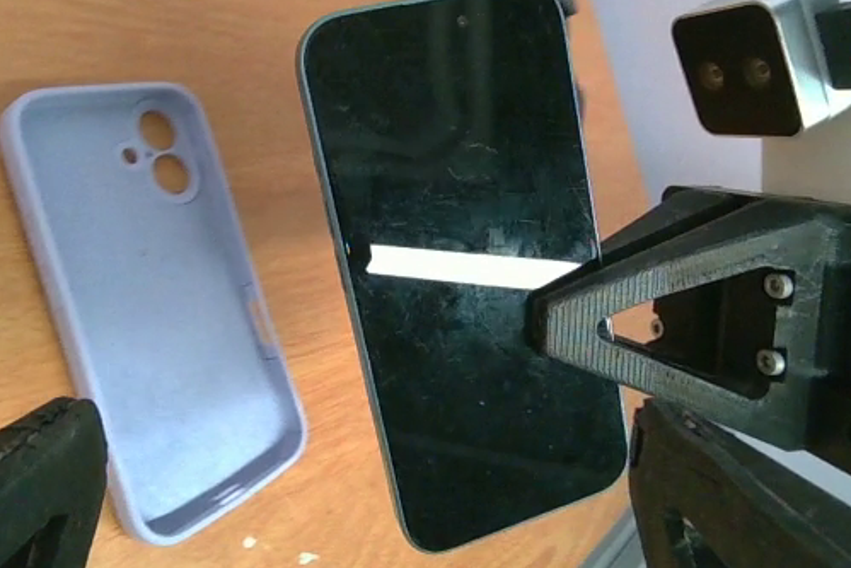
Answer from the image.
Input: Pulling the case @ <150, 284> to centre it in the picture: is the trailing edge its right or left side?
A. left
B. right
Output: A
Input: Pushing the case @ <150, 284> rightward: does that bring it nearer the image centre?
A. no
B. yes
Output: B
